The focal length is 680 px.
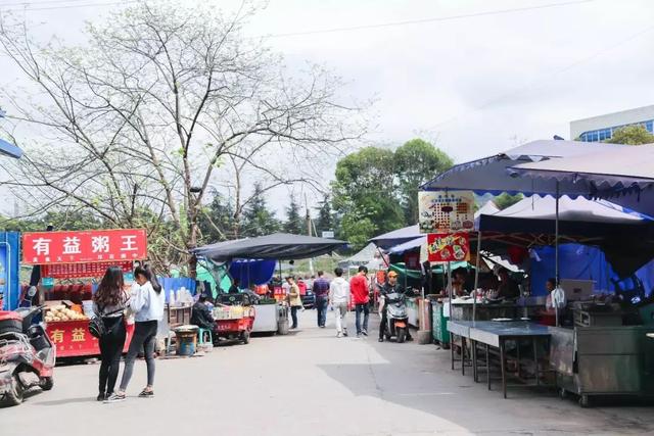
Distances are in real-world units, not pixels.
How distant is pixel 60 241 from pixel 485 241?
8733mm

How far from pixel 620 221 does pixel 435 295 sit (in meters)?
5.38

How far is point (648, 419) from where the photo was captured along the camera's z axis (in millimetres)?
7184

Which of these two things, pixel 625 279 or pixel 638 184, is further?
pixel 625 279

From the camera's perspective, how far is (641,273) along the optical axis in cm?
1291

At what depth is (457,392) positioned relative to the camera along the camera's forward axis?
9.21m

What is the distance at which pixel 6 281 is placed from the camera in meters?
14.5

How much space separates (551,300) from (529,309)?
1001 millimetres

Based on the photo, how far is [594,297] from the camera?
926cm

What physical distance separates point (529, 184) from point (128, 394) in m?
6.69

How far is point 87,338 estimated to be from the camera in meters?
13.8

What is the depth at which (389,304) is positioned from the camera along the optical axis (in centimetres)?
1673

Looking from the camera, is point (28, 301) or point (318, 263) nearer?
point (28, 301)

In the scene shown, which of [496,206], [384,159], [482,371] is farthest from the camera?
[384,159]

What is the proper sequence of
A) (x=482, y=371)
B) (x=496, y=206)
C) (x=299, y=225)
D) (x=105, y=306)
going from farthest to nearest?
(x=299, y=225) > (x=496, y=206) > (x=482, y=371) > (x=105, y=306)

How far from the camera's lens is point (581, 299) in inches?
380

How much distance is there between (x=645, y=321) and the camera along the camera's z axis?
828 cm

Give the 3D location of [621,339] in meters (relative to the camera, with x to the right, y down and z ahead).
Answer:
(3.37, 1.39, 7.79)

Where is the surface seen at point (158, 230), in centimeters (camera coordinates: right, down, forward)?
(-517, 38, 2100)

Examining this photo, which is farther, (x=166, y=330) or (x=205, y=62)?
(x=205, y=62)

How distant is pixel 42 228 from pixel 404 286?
11.9 metres

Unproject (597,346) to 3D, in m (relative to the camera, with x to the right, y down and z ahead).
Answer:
(3.09, 1.47, 7.81)

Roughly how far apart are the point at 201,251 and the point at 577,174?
1348 cm
